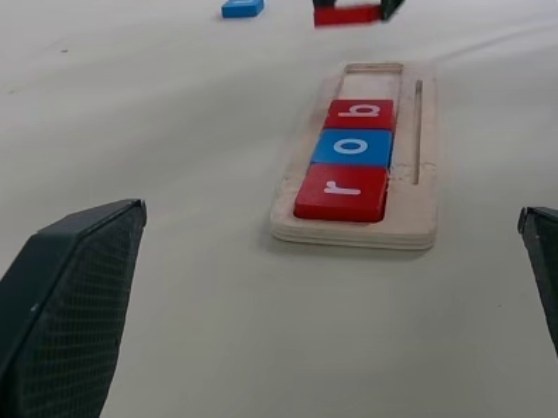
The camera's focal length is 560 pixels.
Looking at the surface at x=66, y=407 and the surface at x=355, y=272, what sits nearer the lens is the surface at x=66, y=407.
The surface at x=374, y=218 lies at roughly 19.4 centimeters from the camera.
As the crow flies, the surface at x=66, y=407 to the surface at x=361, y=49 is 31.4 centimeters.
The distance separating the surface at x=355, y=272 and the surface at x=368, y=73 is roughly 15.6 centimeters.
